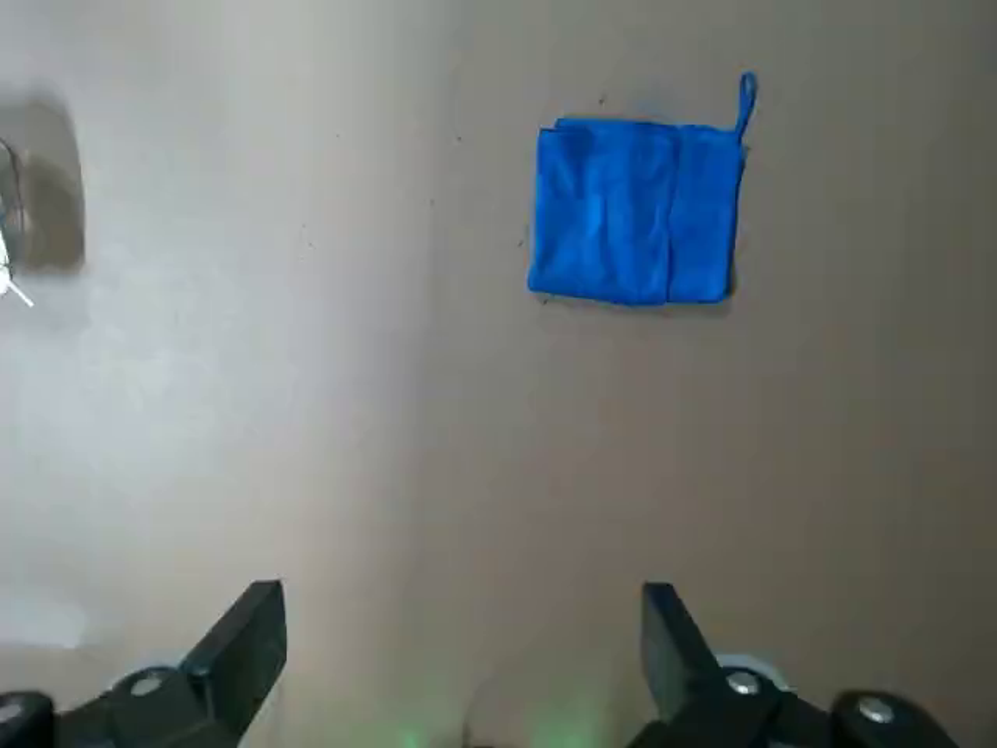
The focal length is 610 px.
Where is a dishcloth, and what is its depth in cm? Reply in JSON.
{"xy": [637, 211], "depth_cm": 50.5}
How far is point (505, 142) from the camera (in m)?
0.51
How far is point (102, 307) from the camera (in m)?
0.55
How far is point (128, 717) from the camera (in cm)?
8.7
